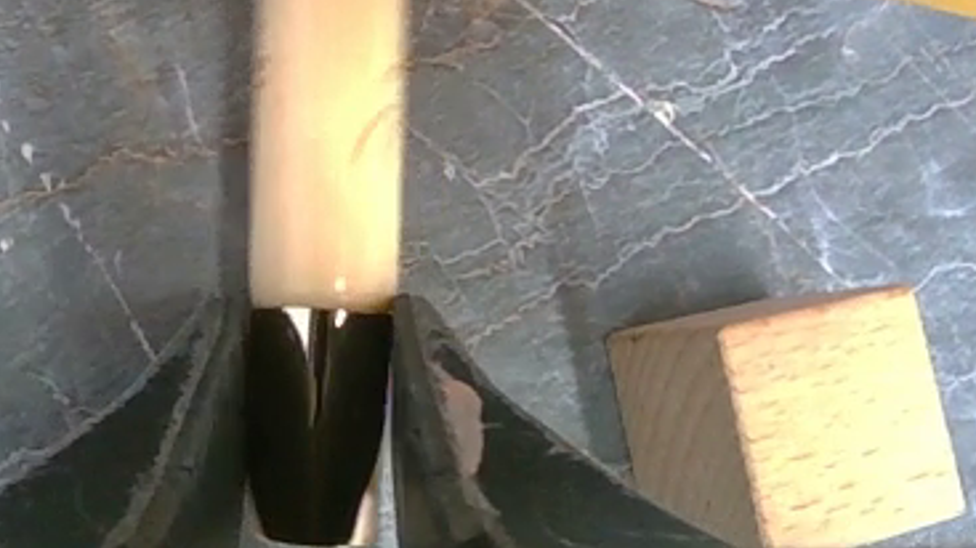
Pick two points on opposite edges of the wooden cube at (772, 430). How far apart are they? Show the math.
Physical span ≈ 4.0 cm
Edges: (631, 460), (939, 396)
Apparent span = √((939 - 631)² + (460 - 396)²) = 315 px
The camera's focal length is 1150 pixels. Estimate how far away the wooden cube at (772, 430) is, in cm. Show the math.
Depth = focal length · physical span / apparent span = 1150 · 4.0 / 315 = 14.6 cm
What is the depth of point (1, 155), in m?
0.15
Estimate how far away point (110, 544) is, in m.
0.07
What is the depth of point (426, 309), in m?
0.14
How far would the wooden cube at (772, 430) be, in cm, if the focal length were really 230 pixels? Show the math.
Depth = focal length · physical span / apparent span = 230 · 4.0 / 315 = 2.9 cm
